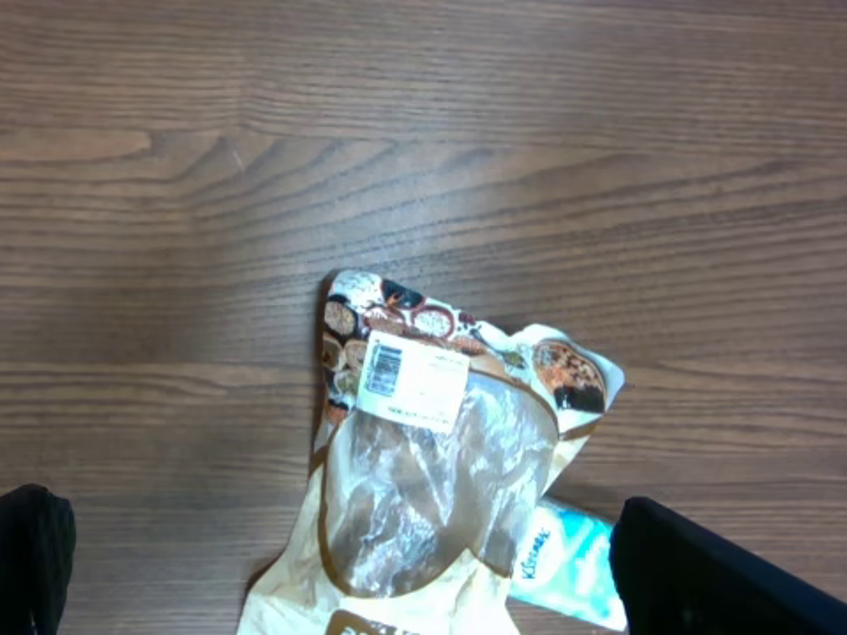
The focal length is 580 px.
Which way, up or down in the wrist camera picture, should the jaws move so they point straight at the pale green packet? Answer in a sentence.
From the wrist cam's viewpoint, getting the tool on the pale green packet means going down.
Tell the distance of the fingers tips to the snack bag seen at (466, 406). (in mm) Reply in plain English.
Distance from the fingertips to the snack bag seen at (466, 406): 187 mm.
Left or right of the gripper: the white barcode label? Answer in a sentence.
In this image, the white barcode label sits on the gripper's right.
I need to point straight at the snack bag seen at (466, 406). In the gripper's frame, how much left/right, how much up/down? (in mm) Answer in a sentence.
Aligning the claw with the snack bag seen at (466, 406) in the gripper frame takes 61 mm right and 84 mm down.
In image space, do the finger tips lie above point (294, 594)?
Yes.
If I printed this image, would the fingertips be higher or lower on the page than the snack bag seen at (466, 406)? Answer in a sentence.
In the image, the fingertips appear lower than the snack bag seen at (466, 406).
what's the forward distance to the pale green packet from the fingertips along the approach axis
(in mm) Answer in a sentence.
The fingertips would draw even with the pale green packet after a forward move of 142 mm.
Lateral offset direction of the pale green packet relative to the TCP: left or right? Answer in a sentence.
From the hand's current position, the pale green packet is to the right.
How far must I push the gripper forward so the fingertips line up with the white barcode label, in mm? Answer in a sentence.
Along the tool axis, the white barcode label sits beyond the tool tip by 162 mm.
